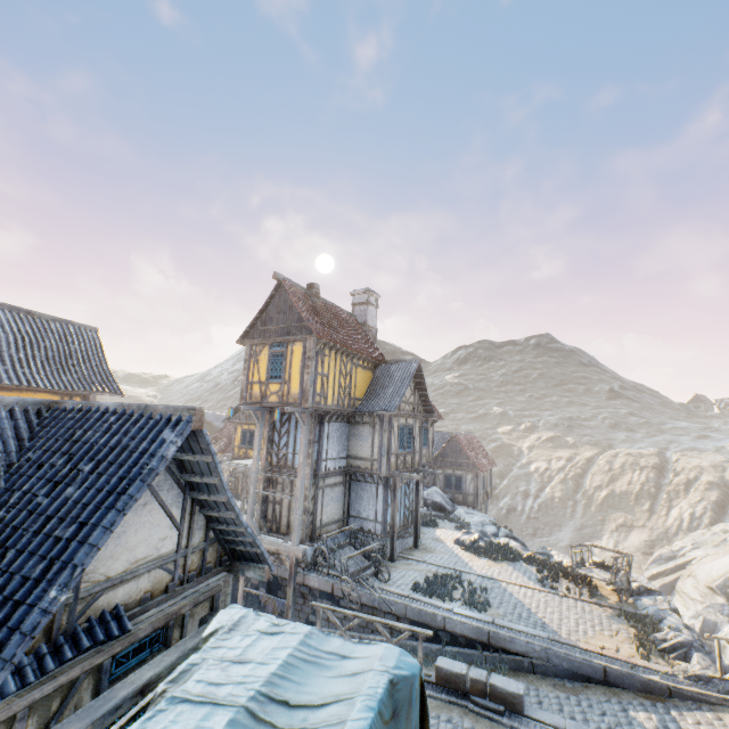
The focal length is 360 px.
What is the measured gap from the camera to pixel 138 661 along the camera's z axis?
16.5 ft

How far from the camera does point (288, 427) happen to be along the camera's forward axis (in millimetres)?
17922

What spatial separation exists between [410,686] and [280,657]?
5.86 ft

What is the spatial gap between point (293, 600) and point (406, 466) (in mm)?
7968

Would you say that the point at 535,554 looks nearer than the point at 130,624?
No

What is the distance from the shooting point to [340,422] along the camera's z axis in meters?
18.4

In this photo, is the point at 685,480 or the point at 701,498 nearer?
the point at 701,498

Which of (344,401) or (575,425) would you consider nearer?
(344,401)

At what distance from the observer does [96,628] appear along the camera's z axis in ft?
15.2

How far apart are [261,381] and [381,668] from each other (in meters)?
13.3

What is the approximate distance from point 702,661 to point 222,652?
13.5 meters

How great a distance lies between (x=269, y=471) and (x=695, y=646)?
54.6 feet

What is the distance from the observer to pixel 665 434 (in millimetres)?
72688

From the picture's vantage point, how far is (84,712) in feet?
13.1

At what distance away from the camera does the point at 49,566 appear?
384cm

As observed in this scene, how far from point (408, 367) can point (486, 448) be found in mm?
58037

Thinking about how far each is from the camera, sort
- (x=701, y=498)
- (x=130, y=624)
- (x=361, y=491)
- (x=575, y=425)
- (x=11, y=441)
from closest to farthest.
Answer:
(x=130, y=624) → (x=11, y=441) → (x=361, y=491) → (x=701, y=498) → (x=575, y=425)

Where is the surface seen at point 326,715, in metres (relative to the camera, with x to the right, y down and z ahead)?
(-0.44, 4.03, 4.18)

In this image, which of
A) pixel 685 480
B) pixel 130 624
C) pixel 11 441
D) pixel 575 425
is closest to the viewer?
pixel 130 624

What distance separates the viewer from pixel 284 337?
1666 cm

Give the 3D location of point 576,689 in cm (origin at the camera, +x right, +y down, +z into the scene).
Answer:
(595, 910, 1020)

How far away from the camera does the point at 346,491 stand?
18.8 m

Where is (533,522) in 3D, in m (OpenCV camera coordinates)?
(22.86, 21.32, 49.25)
